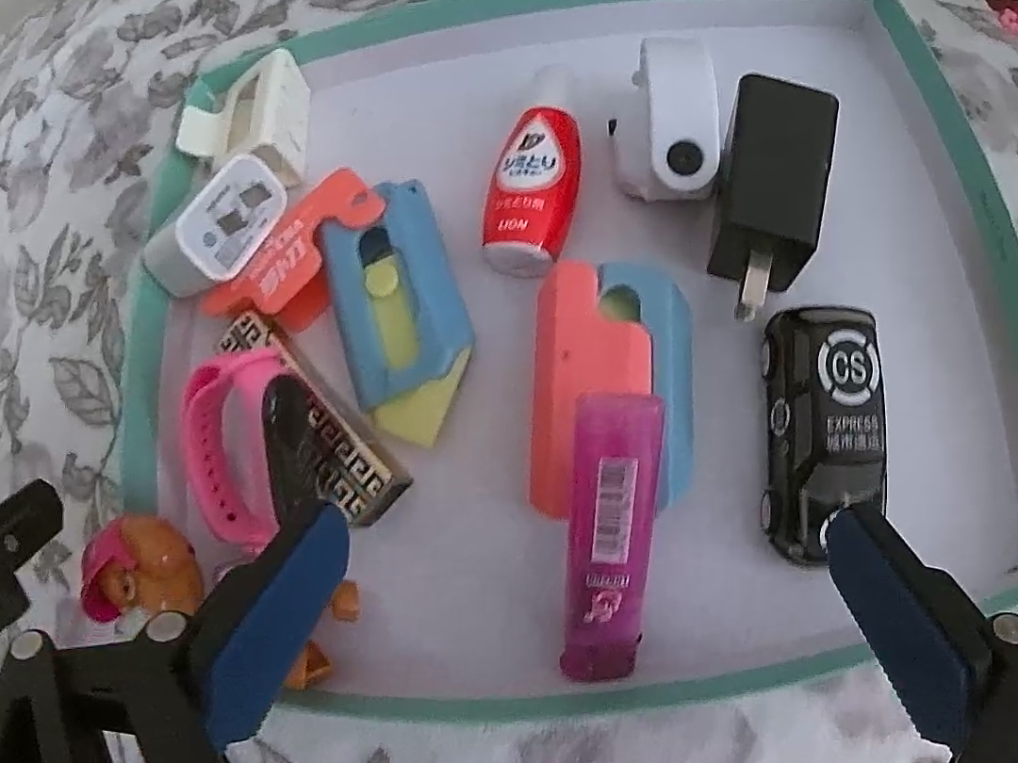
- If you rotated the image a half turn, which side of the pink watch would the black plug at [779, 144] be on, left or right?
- left
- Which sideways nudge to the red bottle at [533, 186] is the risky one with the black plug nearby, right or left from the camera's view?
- right
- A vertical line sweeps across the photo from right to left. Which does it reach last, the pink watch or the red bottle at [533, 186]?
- the pink watch
